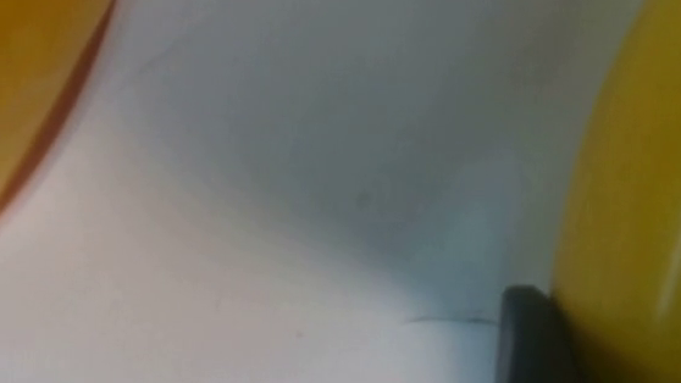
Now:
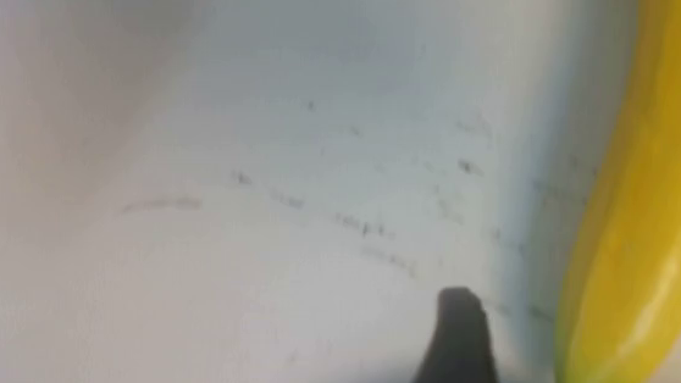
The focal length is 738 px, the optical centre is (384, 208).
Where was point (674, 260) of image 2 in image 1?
out of view
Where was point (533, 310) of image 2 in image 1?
out of view
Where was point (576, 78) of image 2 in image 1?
out of view
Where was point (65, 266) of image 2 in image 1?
[303, 381]
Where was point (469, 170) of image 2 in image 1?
out of view
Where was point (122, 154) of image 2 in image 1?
[425, 216]
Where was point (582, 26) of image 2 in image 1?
out of view
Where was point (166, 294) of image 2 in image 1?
out of view
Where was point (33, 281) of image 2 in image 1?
out of view
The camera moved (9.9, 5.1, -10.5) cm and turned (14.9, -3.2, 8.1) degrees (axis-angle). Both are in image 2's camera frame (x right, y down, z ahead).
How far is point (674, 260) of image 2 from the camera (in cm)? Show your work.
Same point in image 1: out of view, so can't triangulate
Estimated depth ≈ 17.8 cm
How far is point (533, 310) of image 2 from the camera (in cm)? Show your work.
Same point in image 1: out of view, so can't triangulate
Estimated depth ≈ 22.4 cm
